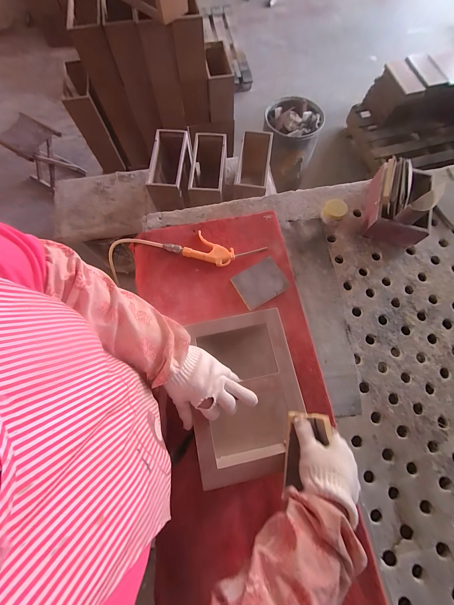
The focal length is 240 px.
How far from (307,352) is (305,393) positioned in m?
0.092

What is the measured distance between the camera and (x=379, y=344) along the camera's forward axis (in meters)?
0.571

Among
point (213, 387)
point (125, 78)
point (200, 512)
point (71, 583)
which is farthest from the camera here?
point (125, 78)

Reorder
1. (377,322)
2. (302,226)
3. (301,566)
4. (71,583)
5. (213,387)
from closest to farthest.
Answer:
(71,583), (301,566), (213,387), (377,322), (302,226)

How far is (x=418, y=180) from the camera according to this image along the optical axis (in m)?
0.642

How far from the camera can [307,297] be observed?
61.3 cm

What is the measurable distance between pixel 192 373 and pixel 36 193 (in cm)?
202.1

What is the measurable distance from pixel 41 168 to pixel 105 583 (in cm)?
208.6

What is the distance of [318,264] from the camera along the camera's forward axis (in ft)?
2.080

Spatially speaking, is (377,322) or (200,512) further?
(377,322)

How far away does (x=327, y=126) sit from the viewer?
1.705 metres

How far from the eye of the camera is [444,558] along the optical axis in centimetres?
45.2

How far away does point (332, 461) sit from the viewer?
1.104ft

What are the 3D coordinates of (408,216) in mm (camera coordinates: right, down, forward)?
(427, -204, 555)

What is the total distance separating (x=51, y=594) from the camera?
0.439ft

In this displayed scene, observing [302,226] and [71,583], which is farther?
[302,226]

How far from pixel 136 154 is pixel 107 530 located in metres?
1.626

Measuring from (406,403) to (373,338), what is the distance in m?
0.152

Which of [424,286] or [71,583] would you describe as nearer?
[71,583]

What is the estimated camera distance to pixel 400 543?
46.8 cm

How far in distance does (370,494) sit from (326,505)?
12.34 inches

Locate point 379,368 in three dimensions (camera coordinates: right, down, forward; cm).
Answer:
(36.0, 15.6, 55.5)

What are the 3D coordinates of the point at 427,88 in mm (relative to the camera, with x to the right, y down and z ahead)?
(1171, -1252, 1376)
